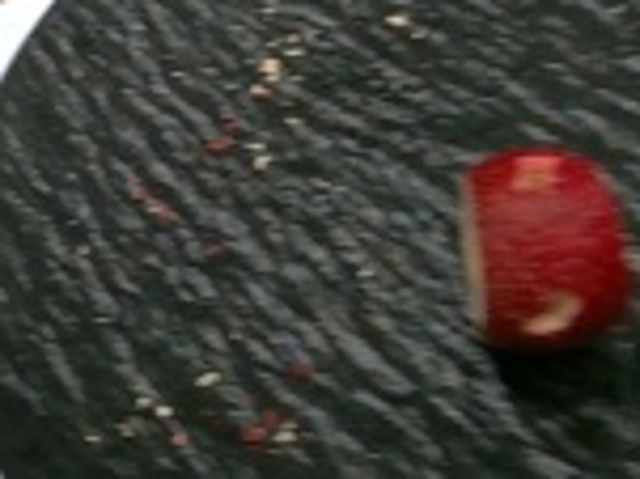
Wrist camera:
How much distance separates the camera from the point at x=574, y=129?
[A] 0.586 m [B] 0.102 m [C] 0.328 m [D] 0.183 m
Answer: [D] 0.183 m
Report the point-to-point distance between the point at x=150, y=459 and the point at x=485, y=392.
[A] 0.039 m [B] 0.055 m [C] 0.079 m [D] 0.027 m
Answer: [B] 0.055 m
Estimate how far from the lens the point at x=150, y=459 is.
[A] 0.154 m [B] 0.480 m [C] 0.272 m
Answer: [A] 0.154 m
Does the gap between the lens and the point at x=485, y=392 exceed 0.32 m?
[A] No [B] Yes
Answer: [A] No
Estimate depth: the point at x=192, y=256.
[A] 0.255 m [B] 0.359 m [C] 0.181 m [D] 0.129 m
Answer: [C] 0.181 m
